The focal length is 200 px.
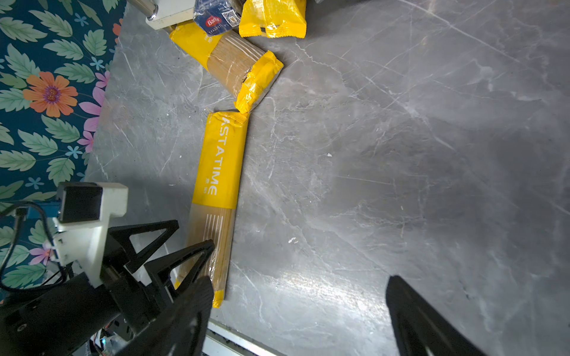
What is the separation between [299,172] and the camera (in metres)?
0.269

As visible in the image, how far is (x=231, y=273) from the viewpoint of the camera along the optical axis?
28.8 cm

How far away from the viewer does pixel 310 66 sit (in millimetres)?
289

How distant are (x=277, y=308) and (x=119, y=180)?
1.467ft

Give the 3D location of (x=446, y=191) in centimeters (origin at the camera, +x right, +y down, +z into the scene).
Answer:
(14.8, 1.9, 20.0)

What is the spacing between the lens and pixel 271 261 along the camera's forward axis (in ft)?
0.869

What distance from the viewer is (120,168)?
45.5 cm

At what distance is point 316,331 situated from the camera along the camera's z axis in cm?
22.8

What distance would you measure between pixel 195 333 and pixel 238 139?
24.6 cm

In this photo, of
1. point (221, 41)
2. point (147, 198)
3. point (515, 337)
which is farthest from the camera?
point (147, 198)

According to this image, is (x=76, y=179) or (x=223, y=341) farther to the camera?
(x=76, y=179)

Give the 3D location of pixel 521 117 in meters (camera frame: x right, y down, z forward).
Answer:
(0.208, -0.047, 0.185)

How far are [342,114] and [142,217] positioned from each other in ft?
1.381

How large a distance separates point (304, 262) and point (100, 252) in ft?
0.686

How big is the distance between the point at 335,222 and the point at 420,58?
204 millimetres

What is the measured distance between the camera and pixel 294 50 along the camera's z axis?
0.306 meters

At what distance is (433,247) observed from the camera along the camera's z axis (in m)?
0.197

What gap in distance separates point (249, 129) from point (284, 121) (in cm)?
6.4

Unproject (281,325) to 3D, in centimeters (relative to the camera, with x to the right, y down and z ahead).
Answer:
(-2.0, 17.8, 24.6)

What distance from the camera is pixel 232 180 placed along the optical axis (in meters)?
0.289

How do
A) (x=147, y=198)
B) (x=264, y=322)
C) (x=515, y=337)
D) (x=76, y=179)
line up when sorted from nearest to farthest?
(x=515, y=337), (x=264, y=322), (x=147, y=198), (x=76, y=179)

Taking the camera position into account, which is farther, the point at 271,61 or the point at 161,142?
the point at 161,142

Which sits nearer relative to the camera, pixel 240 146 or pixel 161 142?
pixel 240 146
